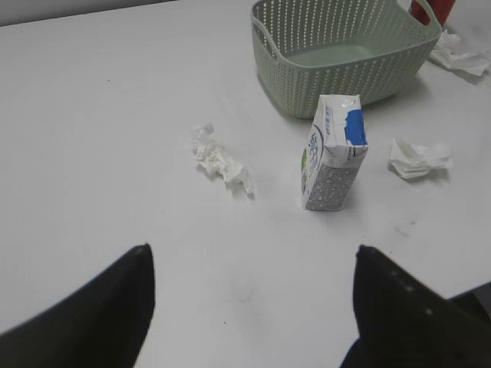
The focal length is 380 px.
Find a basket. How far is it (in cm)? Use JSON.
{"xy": [317, 47], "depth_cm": 55.8}
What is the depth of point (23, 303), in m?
0.335
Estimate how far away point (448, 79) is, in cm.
53.5
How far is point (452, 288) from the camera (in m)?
0.354
